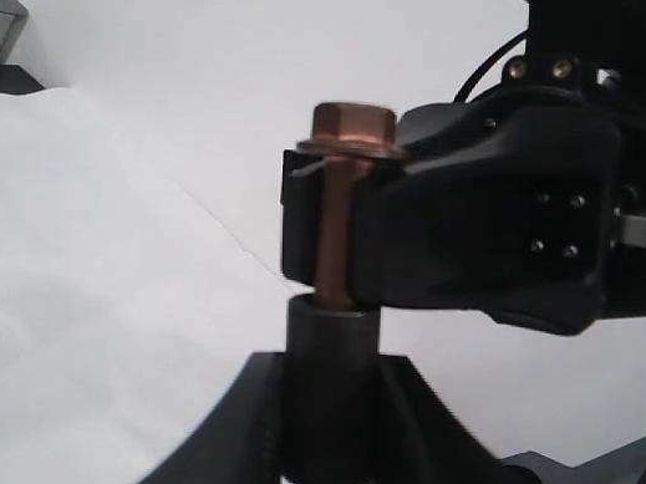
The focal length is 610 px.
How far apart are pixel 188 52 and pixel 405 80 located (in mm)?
264

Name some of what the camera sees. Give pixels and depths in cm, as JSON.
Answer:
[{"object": "sleeve", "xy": [326, 358], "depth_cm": 10.3}, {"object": "bolt", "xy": [351, 128], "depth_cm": 10.5}]

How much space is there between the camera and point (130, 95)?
2.541 ft

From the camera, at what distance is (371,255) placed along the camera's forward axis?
0.108 metres

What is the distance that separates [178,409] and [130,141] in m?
0.407

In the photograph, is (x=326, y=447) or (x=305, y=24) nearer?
(x=326, y=447)

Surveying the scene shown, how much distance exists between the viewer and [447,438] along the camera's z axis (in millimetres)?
85

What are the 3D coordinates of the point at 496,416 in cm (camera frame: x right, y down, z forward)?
(20.4, 20.6, 73.3)

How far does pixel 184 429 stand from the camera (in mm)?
500

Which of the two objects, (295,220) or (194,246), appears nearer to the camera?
(295,220)

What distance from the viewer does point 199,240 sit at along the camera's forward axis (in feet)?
2.400

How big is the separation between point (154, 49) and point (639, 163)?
69.8 cm

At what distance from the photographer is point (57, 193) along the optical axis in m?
0.628

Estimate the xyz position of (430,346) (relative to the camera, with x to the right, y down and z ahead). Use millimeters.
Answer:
(128, 125, 738)

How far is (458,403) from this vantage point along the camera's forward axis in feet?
2.440

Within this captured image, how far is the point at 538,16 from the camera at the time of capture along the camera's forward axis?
0.575 feet

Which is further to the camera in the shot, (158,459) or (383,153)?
(158,459)

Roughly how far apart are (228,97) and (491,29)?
0.307 metres
